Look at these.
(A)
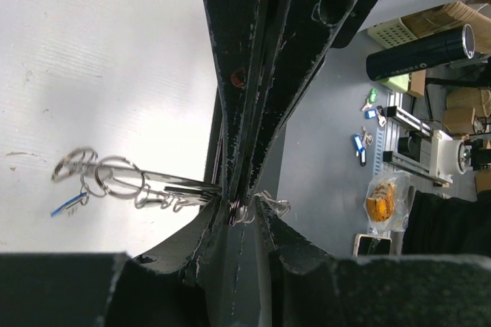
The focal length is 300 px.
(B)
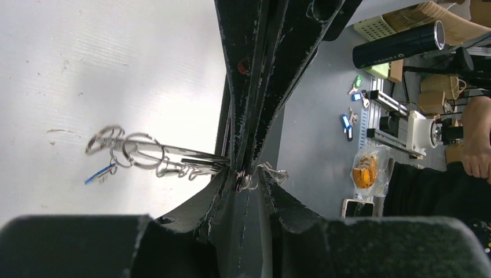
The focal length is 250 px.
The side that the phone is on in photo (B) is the right.
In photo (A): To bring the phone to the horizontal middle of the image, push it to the left.
